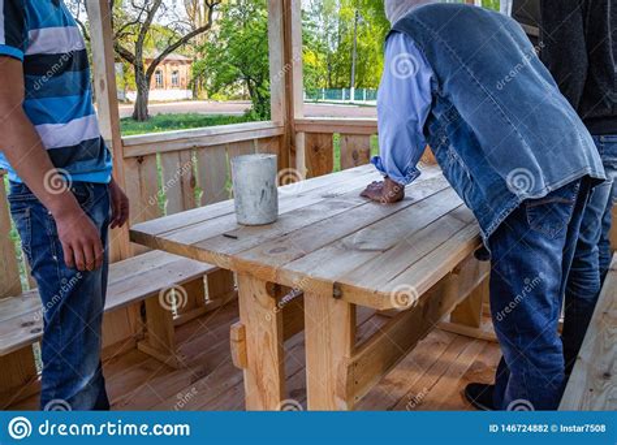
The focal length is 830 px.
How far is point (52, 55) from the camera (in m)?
2.55
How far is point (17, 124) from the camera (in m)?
2.40
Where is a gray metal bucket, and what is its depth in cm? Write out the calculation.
Pixel: (255, 189)
Edges: (253, 155), (258, 224)
Size in pixels = sqrt((258 - 253)^2 + (224 - 155)^2) = 69 px
Physical size ≈ 23.2 cm
Distance = focal length * physical size / size in pixels = 830 * 23.2 / 69 = 279.1 cm
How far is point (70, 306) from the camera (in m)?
2.66
